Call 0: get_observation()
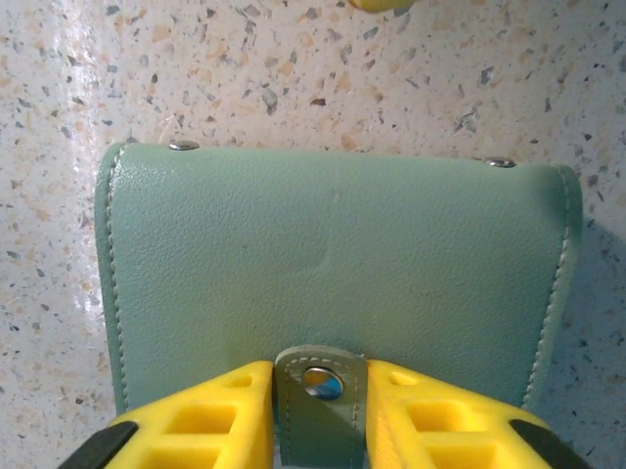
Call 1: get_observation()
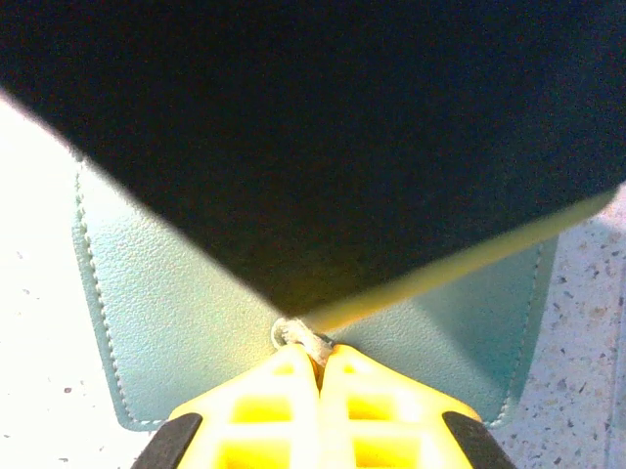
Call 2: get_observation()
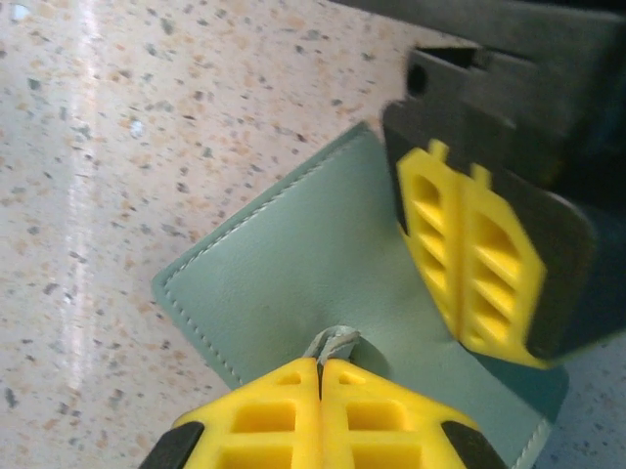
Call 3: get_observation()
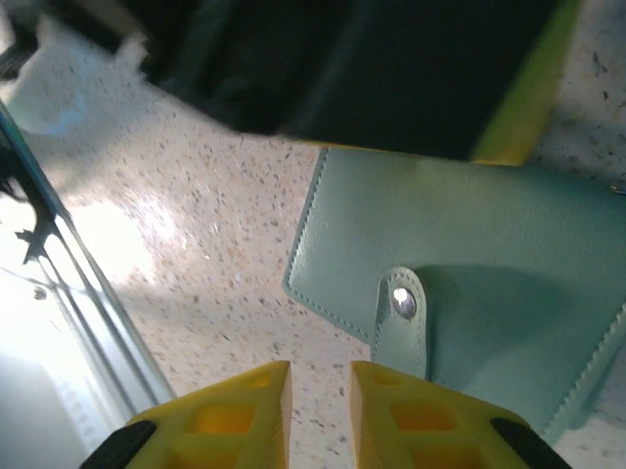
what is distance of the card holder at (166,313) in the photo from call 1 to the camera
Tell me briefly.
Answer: It's 101 mm away.
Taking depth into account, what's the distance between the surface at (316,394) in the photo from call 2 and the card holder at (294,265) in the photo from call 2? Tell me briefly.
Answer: Close to 47 mm.
